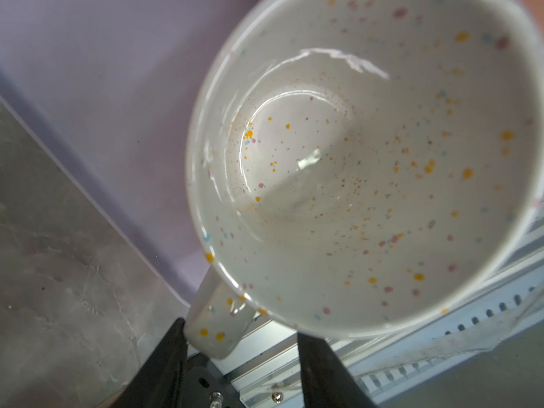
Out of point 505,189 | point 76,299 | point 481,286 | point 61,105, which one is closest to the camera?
point 505,189

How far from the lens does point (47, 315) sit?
0.551 ft

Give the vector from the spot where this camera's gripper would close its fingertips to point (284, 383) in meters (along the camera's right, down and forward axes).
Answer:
(0.021, 0.094, 0.104)

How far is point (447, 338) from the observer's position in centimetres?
19.6

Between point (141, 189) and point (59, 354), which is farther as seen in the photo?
point (59, 354)

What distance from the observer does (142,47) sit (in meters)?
0.127

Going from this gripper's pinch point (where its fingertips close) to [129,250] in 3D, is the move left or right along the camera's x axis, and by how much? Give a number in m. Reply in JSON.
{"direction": "left", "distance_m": 0.095}

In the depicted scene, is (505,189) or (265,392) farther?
(265,392)

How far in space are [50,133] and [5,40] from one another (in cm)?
5.5

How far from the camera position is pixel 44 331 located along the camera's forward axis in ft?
0.562

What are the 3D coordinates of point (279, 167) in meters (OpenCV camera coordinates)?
(0.004, -0.021, 0.140)

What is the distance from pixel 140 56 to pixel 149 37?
0.012 metres

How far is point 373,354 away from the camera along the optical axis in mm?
197

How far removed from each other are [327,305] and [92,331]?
205 mm

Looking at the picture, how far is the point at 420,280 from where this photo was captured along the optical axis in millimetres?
78

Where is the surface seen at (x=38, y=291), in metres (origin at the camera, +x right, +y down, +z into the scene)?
(-0.187, 0.066, 0.162)

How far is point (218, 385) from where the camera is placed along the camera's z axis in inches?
7.41

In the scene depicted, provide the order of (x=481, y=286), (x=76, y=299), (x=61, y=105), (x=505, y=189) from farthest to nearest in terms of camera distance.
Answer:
(x=481, y=286), (x=76, y=299), (x=61, y=105), (x=505, y=189)

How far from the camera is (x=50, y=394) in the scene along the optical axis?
7.38 inches

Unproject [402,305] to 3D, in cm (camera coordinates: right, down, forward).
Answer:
(3.9, 2.9, 7.5)

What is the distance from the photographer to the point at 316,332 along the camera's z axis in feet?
0.231

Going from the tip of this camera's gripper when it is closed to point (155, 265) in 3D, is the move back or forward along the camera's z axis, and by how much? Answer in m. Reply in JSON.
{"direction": "forward", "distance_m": 0.067}

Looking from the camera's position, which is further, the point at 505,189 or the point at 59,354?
the point at 59,354

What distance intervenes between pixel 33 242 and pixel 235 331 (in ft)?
0.605

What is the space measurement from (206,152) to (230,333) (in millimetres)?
57

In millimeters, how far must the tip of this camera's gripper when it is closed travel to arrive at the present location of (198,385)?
136

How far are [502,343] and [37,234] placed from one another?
363 mm
